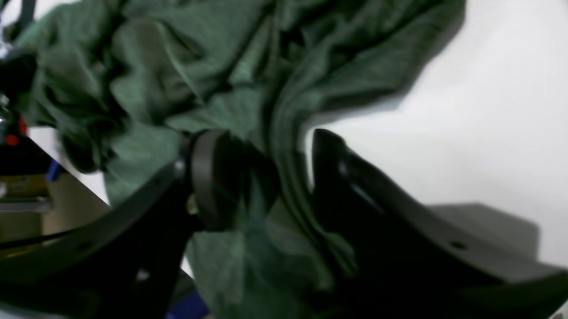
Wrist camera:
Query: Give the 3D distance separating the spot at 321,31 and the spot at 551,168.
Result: 10.0 centimeters
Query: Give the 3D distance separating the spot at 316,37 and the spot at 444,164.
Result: 7.7 centimeters
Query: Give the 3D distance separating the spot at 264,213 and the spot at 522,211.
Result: 10.7 centimeters
